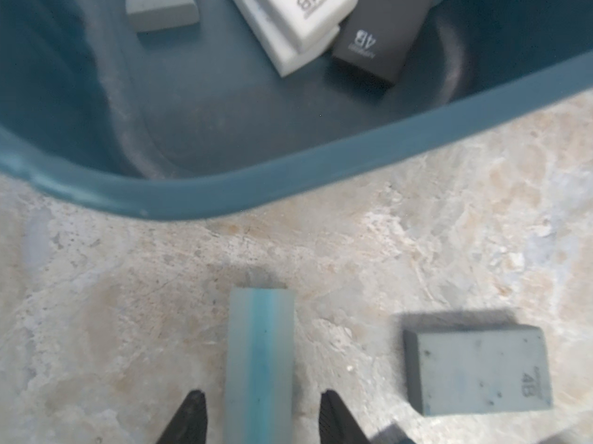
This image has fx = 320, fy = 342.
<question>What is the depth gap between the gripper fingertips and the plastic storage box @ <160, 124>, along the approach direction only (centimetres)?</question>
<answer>5.5 cm along the approach axis.</answer>
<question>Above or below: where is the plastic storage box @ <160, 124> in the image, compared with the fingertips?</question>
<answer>In the image, the plastic storage box @ <160, 124> is above the fingertips.</answer>
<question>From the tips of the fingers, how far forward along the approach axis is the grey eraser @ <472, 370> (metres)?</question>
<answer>0.010 m more.</answer>
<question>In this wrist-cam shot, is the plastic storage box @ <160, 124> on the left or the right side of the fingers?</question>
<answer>left</answer>
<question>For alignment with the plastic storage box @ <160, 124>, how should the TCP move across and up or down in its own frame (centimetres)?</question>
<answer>It's 3.8 cm left and 6.6 cm up in the gripper's frame.</answer>
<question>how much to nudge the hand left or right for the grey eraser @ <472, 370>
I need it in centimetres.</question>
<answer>Just about 6.8 cm right.</answer>
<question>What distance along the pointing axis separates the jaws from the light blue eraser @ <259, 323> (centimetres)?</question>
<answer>Something like 1.2 cm.</answer>
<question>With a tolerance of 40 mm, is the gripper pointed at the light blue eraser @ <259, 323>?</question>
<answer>Yes.</answer>
